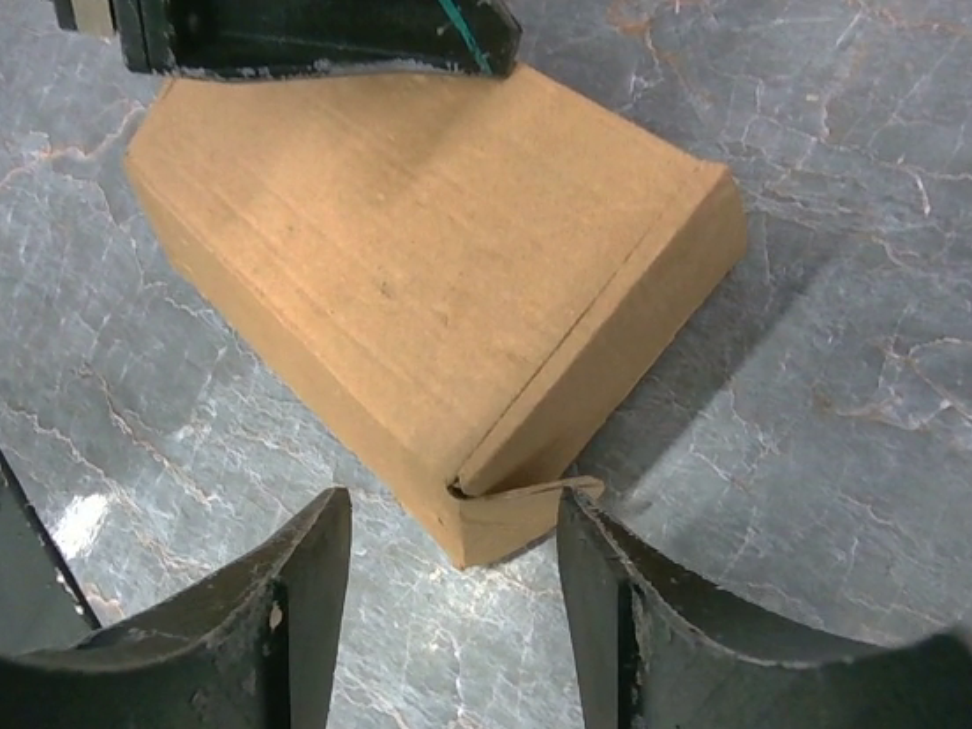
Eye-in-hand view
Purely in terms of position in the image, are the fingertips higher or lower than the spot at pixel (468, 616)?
The fingertips are higher in the image.

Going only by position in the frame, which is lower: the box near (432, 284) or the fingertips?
The fingertips are lower in the frame.

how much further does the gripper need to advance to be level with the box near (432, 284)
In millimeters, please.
I'd say 54 millimeters.

